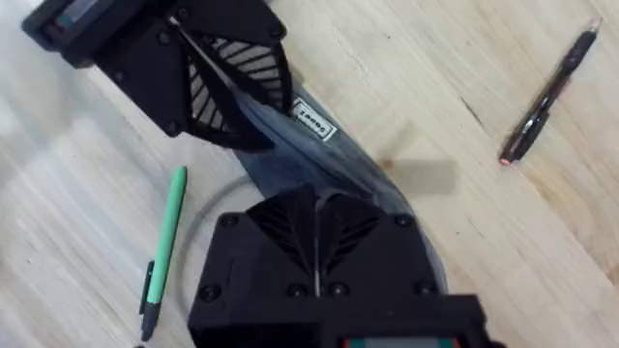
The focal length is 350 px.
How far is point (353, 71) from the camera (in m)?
0.30
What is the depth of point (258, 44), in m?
0.19
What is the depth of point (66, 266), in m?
0.29
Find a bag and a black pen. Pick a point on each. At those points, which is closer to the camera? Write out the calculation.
Bag: at (324, 164), depth ~ 23.0 cm
Black pen: at (546, 97), depth ~ 29.4 cm
Depths: 23.0 < 29.4
Answer: bag
